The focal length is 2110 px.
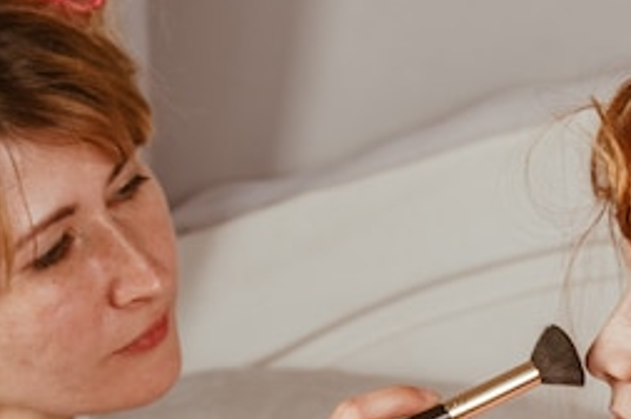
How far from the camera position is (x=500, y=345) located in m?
2.35

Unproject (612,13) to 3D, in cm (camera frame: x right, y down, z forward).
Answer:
(33, -22, 233)

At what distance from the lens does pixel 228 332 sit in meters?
2.46

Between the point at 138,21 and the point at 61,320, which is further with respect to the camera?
the point at 138,21

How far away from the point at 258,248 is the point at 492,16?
0.38 m

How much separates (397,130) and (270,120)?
157 mm

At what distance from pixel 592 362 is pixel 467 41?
1.26m

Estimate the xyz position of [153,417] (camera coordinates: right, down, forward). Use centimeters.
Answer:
(-17, 22, 222)

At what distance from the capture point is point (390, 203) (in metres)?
2.38

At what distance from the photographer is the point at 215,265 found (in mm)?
2461

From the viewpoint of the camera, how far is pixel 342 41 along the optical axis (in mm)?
2459

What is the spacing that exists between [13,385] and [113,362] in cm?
7

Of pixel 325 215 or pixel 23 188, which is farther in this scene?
pixel 325 215

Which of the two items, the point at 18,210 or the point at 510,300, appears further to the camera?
the point at 510,300

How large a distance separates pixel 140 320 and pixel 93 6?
0.82 feet

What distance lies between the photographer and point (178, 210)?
251 cm

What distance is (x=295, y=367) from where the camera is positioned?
2416 mm

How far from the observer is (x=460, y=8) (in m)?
2.40

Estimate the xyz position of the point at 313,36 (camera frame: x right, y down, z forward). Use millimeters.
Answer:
(-3, -201, 2466)

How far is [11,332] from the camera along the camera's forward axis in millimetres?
1393

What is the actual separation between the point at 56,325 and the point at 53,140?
0.39ft
